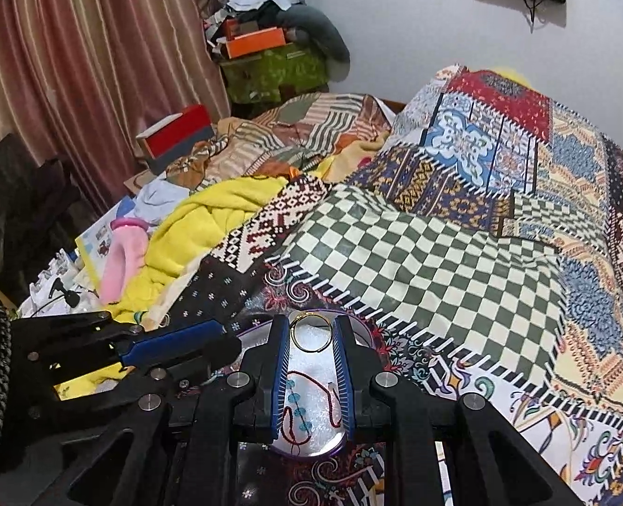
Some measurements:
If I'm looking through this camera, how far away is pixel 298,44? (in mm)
I'd estimate 1197 millimetres.
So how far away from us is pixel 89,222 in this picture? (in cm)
Looks like 129.3 centimetres.
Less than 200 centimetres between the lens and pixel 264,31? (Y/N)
Y
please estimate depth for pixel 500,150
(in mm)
It's roughly 406 millimetres from the lens.
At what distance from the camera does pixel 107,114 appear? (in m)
1.098 metres or so.
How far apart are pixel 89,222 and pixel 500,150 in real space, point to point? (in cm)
Estimated: 184.2 centimetres.
